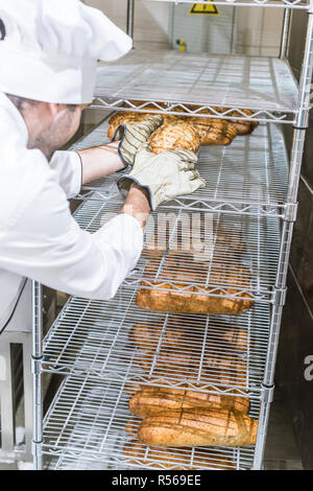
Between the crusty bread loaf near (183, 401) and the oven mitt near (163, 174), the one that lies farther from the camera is the crusty bread loaf.
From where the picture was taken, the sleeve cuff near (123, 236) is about 185.2 centimetres away.
